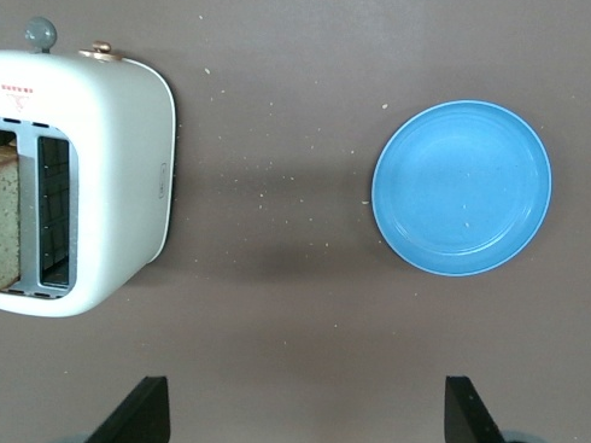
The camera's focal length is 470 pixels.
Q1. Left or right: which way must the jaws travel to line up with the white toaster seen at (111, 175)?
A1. left

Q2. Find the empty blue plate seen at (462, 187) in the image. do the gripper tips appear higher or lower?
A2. lower

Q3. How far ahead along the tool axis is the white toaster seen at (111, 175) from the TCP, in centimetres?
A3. about 22.5 cm

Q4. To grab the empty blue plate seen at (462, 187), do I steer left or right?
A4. right

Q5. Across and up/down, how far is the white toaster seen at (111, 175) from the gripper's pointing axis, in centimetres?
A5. left: 17.6 cm, up: 7.0 cm

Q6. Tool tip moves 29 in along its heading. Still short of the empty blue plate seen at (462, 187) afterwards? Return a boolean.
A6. false

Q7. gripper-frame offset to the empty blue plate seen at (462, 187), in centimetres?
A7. right: 15.1 cm, up: 5.4 cm, forward: 37.4 cm

